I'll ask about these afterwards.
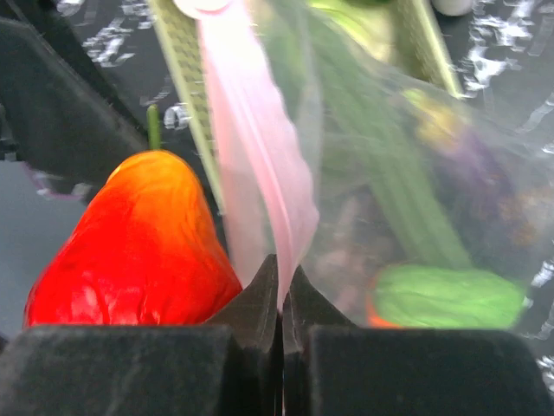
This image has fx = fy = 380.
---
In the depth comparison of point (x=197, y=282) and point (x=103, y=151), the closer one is point (x=197, y=282).
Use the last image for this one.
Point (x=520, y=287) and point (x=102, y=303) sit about 36.1 cm from each other.
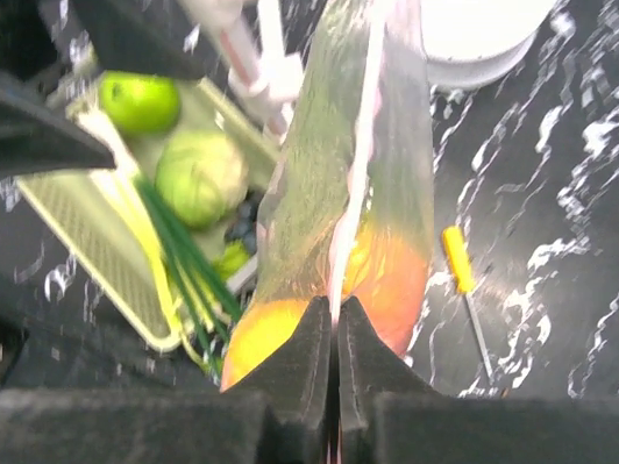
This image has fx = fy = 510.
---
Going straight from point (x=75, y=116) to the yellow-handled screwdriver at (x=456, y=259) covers 44.2 cm.
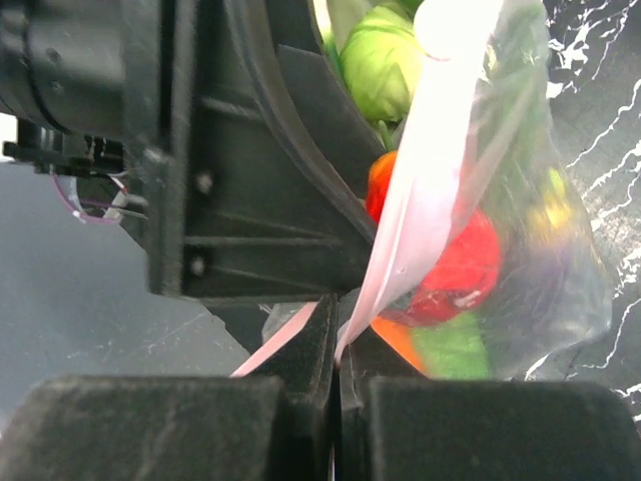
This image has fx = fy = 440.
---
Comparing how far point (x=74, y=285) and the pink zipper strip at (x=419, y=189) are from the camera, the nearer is the pink zipper strip at (x=419, y=189).
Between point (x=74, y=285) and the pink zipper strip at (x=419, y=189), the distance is 58.7 cm.
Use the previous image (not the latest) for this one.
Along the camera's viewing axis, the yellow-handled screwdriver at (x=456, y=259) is 51.6 cm out.
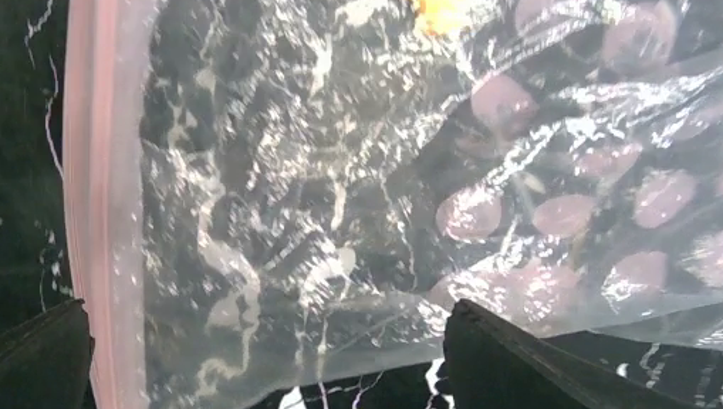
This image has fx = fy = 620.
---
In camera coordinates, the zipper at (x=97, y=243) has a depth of 22.0 cm.
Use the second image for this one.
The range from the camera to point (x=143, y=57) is 30.5 cm.
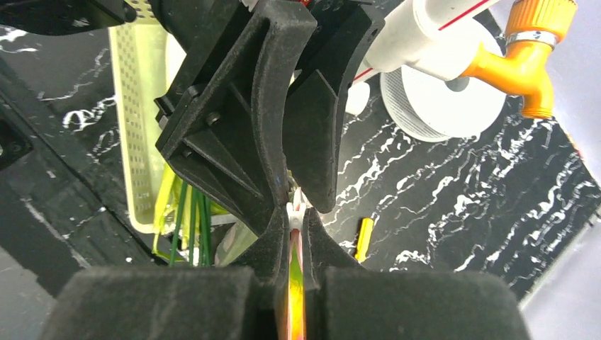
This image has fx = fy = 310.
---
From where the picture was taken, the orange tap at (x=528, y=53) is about 21.5 cm away.
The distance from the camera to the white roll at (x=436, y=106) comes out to 47.1 cm.
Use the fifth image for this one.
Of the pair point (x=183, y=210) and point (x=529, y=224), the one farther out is point (x=529, y=224).
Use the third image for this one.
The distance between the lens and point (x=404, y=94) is 33.2 cm.
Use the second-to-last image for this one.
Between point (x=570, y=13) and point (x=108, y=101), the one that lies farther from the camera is point (x=570, y=13).
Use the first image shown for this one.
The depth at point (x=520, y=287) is 33.0 cm.
